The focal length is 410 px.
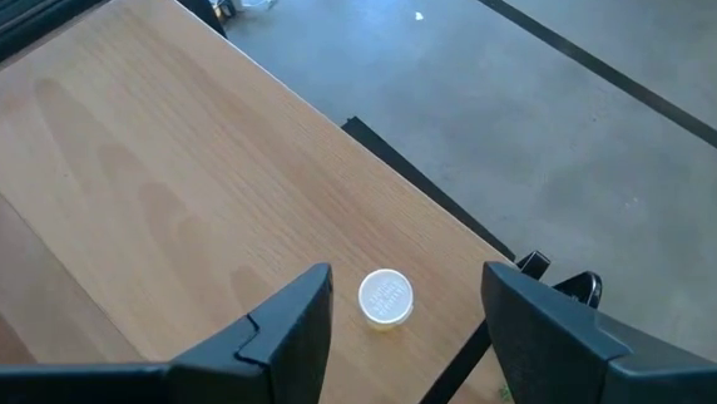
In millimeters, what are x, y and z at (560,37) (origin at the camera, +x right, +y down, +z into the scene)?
(840, -683, 1653)

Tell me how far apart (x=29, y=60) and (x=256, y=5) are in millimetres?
1600

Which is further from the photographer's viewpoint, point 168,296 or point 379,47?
point 379,47

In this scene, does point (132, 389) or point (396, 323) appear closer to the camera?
point (132, 389)

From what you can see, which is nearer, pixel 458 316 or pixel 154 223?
pixel 458 316

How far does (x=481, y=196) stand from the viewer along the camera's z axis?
1367 mm

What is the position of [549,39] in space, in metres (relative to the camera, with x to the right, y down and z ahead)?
(0.790, -0.670, 1.649)

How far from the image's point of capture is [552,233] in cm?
131.1

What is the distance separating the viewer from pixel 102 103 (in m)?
0.307

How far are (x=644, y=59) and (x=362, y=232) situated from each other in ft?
6.179

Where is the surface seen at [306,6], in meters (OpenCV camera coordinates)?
(-0.217, -0.820, 1.728)

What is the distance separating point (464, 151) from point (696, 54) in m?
1.137

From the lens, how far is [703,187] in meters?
1.381

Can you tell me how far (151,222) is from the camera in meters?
0.273

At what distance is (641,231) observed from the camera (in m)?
1.314

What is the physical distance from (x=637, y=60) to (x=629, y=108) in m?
0.257

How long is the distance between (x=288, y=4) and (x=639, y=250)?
1632mm

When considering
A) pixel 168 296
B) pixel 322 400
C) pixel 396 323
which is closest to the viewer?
pixel 396 323

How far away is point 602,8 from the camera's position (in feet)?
5.656

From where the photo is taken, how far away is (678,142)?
4.776ft

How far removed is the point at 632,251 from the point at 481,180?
0.539m

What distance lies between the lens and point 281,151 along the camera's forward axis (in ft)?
0.964

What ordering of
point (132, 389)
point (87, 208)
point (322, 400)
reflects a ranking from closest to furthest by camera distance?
point (132, 389) → point (322, 400) → point (87, 208)
